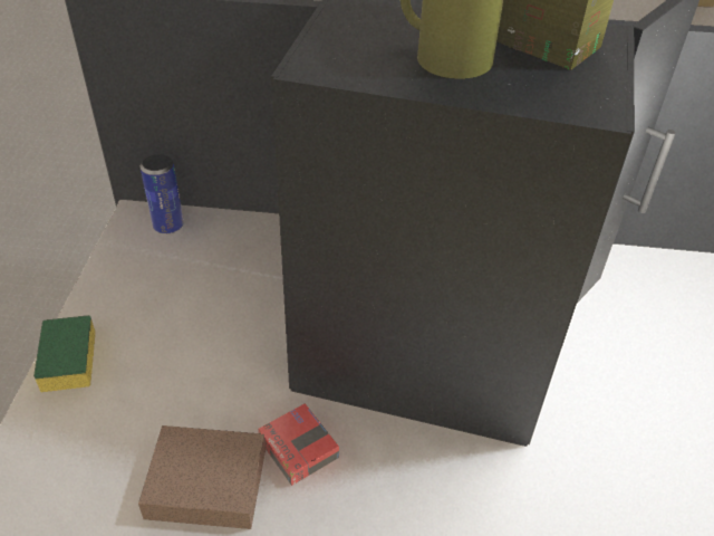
**Would the can @ <162, 193> be farther from the viewpoint than the box @ <299, 443>? Write 1 for yes and 0 for no.**
1

**Would the spot at <322, 22> be farther from the viewpoint than the spot at <604, 243>? Write 1 for yes and 0 for no.**
0

**Would the sponge @ <65, 353> be farther from the viewpoint than the spot at <21, 353>? Write 1 for yes and 0 for no.**
0

